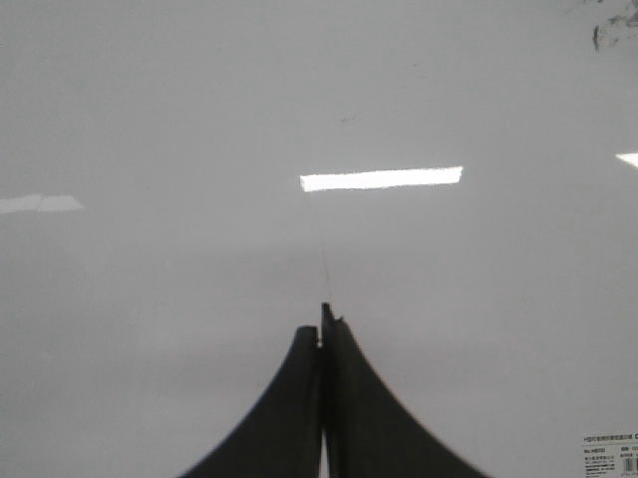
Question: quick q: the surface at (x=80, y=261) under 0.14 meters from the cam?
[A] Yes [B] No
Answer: B

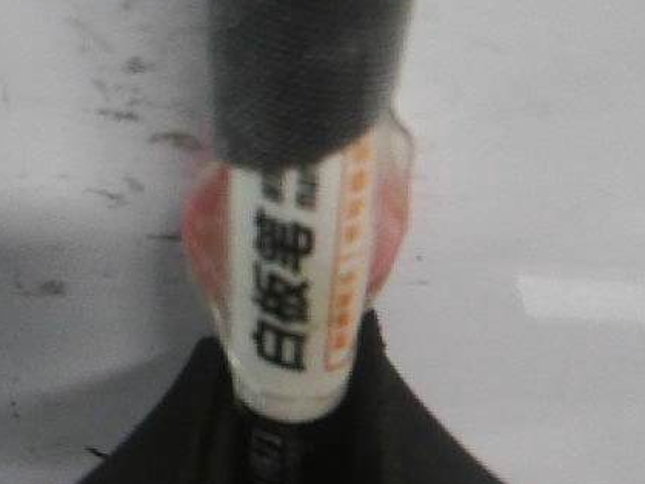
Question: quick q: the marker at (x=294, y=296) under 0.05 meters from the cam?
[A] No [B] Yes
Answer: A

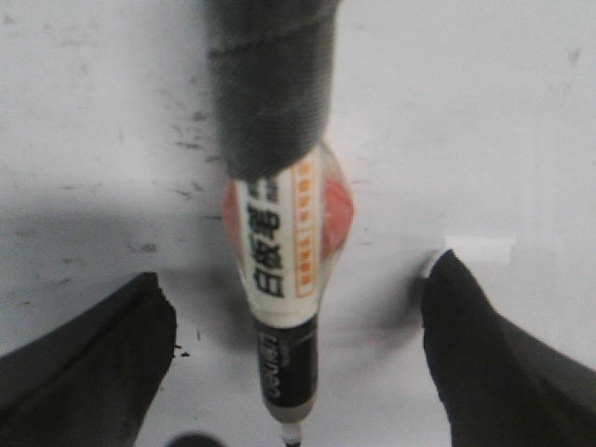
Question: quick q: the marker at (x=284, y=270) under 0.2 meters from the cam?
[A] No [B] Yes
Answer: B

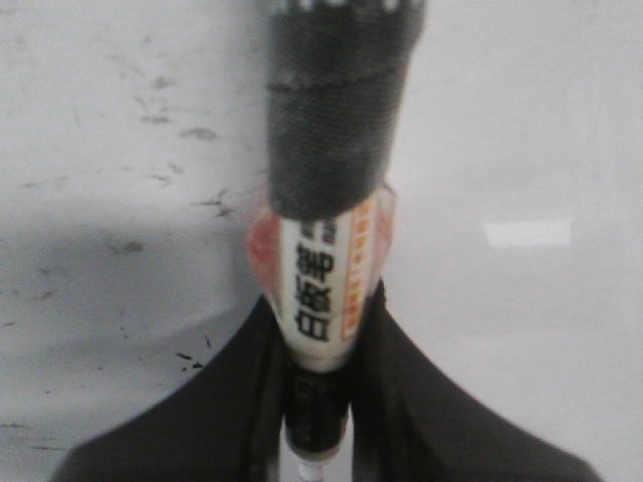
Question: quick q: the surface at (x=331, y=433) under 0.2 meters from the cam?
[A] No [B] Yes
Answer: B

